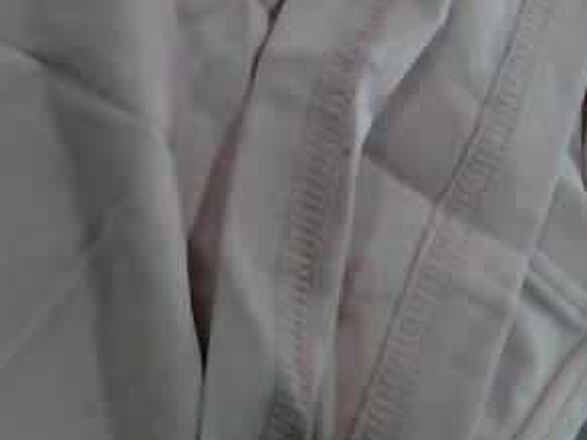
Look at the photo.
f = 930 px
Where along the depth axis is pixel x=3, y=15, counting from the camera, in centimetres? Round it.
around 16 centimetres
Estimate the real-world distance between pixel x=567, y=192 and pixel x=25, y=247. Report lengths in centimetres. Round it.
around 11 centimetres
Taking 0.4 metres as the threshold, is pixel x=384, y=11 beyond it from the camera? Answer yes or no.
no
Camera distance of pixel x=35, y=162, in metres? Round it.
around 0.17 metres
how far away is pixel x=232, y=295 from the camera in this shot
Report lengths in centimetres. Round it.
around 17 centimetres
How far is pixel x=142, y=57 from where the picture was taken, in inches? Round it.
around 7 inches
